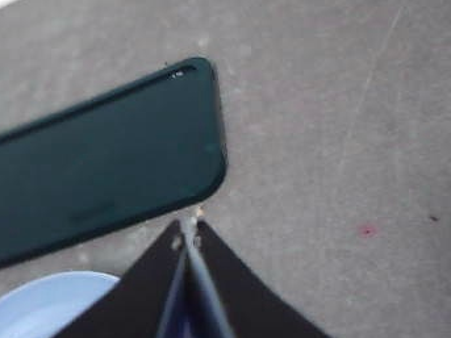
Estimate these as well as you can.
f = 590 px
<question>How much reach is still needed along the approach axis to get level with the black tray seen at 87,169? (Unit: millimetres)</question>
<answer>326 millimetres</answer>
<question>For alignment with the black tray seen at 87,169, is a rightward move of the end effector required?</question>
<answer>No</answer>
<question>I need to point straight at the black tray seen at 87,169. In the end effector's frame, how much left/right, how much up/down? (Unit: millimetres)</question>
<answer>Left: 82 millimetres / down: 142 millimetres</answer>
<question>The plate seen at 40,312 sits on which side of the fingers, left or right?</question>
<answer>Left</answer>
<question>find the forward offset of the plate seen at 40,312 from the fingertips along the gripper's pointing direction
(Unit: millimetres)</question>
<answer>213 millimetres</answer>
